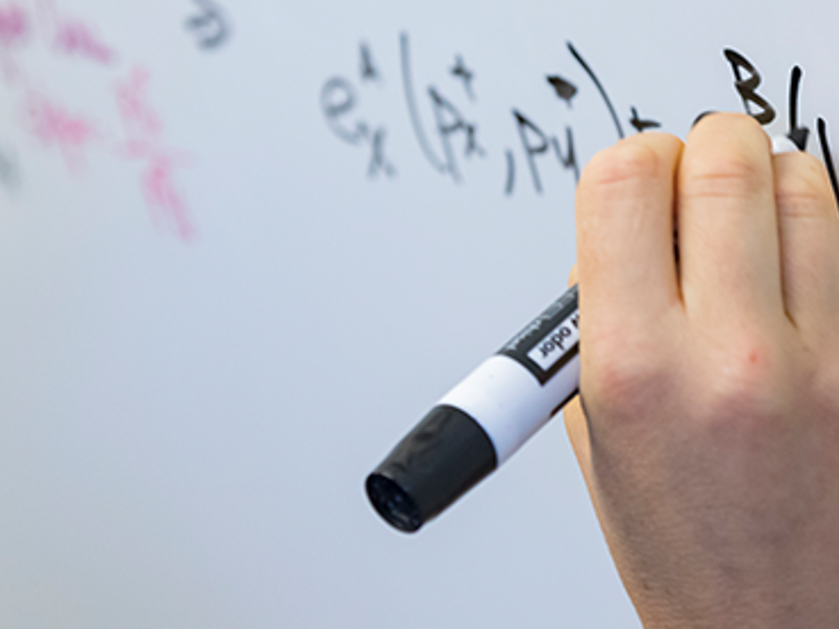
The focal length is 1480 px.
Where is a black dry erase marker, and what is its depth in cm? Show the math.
Position in the image: (485, 414)
Edges: (380, 514), (785, 137)
Size in pixels = √((785 - 380)² + (514 - 137)²) = 553 px
True size ≈ 11.3 cm
Distance = focal length · true size / size in pixels = 1480 · 11.3 / 553 = 30.2 cm
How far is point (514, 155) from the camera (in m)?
0.390
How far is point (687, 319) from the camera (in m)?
0.295
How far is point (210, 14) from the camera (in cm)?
44.5
